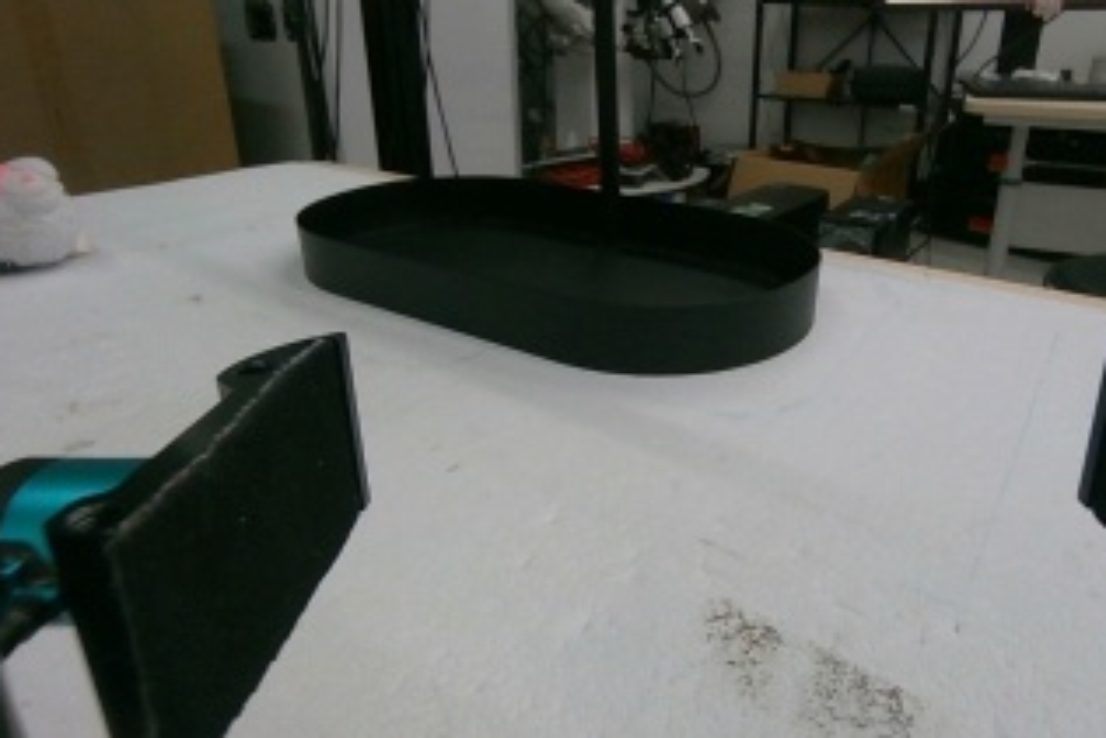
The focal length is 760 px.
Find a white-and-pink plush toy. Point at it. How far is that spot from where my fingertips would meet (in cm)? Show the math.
Where the fingertips would meet: at (700, 375), depth ~ 11.2 cm
White-and-pink plush toy: at (15, 204), depth ~ 39.5 cm
Forward = object depth - fingertip depth = 39.5 - 11.2 = 28.3 cm
Right of the fingertips ~ -33.5 cm
Down from the fingertips ~ -7.3 cm
Straight-line distance = sqrt(forward**2 + right**2 + down**2) = sqrt(28.3**2 + (-33.5)**2 + (-7.3)**2) = 44.5 cm
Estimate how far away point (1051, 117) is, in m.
1.240
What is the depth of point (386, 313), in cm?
36.1
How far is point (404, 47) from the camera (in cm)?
145.5
